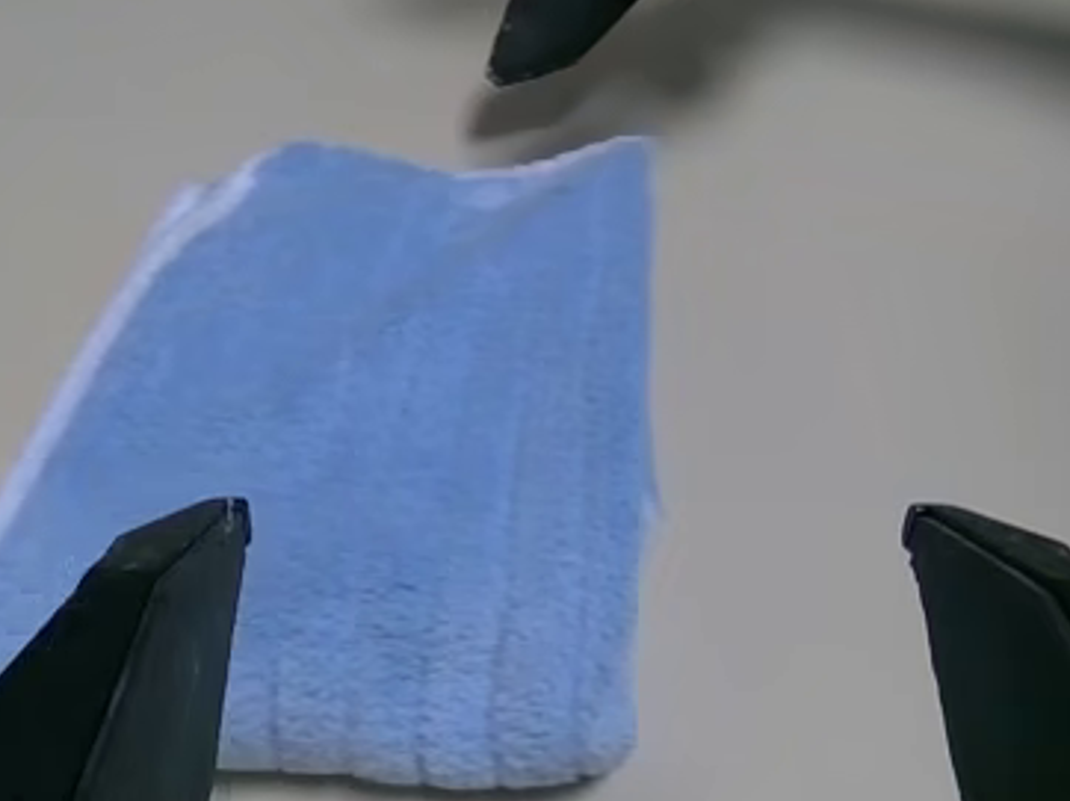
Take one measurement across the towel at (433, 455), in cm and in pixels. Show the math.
Real size ≈ 12.8 cm
Edges: (39, 425), (652, 472)
Apparent size = √((652 - 39)² + (472 - 425)²) = 615 px
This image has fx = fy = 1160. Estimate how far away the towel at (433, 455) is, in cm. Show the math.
Distance = focal length · real size / apparent size = 1160 · 12.8 / 615 = 24.1 cm
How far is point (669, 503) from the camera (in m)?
0.241
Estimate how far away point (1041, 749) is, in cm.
8.8
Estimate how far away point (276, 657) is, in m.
0.201
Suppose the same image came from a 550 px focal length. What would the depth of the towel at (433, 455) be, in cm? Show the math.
Distance = focal length · real size / apparent size = 550 · 12.8 / 615 = 11.4 cm
